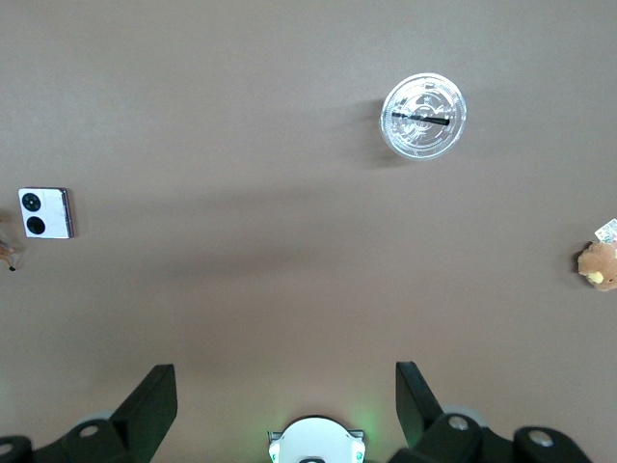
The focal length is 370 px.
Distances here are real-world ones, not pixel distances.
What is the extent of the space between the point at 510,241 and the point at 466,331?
17.4 centimetres

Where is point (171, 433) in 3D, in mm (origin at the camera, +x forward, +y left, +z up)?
(746, 282, -404)

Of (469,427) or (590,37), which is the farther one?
(590,37)

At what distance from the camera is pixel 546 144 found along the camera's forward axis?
1.848ft

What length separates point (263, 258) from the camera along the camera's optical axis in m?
0.637

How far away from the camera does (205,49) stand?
21.75 inches

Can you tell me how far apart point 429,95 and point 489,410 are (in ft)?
1.956

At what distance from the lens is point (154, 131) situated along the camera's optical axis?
1.930 feet

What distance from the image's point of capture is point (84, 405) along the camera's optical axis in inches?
29.05

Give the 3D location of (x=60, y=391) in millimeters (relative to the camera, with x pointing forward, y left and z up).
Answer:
(731, 496, -313)

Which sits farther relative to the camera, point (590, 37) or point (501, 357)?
point (501, 357)

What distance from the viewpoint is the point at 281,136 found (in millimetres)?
580

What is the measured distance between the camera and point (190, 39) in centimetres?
55.0

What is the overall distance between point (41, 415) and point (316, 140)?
0.774 metres

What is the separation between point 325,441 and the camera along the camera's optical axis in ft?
2.230

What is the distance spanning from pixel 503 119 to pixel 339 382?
0.527 m

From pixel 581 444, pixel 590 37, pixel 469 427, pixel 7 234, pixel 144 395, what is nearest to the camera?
pixel 469 427

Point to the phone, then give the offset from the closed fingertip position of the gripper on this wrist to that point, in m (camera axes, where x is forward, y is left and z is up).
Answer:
(45,213), offset (0.452, 0.431, 0.092)
